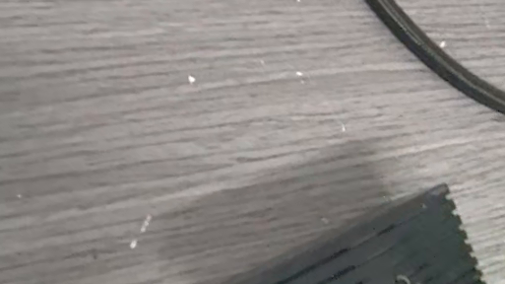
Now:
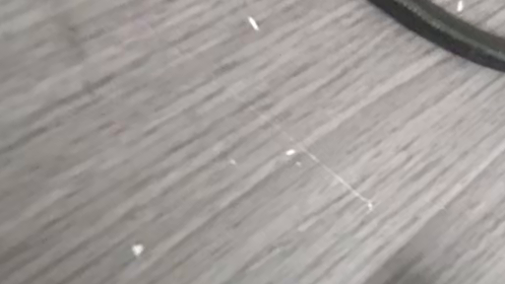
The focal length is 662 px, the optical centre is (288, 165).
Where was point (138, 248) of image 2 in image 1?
[191, 79]
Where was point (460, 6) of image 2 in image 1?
[442, 44]
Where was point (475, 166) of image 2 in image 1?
[429, 143]
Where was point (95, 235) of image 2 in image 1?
[171, 60]
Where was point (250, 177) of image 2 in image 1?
[270, 75]
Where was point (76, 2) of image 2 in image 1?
out of view
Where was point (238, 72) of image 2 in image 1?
[280, 17]
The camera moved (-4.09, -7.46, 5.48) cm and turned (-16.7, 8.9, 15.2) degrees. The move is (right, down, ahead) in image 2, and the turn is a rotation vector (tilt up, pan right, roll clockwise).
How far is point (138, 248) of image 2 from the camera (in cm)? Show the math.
In image 1: (191, 79)
Lens distortion: small, but non-square pixels can throw off triangulation
Estimated depth ≈ 11.0 cm
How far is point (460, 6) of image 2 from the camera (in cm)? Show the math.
In image 1: (442, 44)
Lens distortion: small, but non-square pixels can throw off triangulation
Estimated depth ≈ 15.1 cm
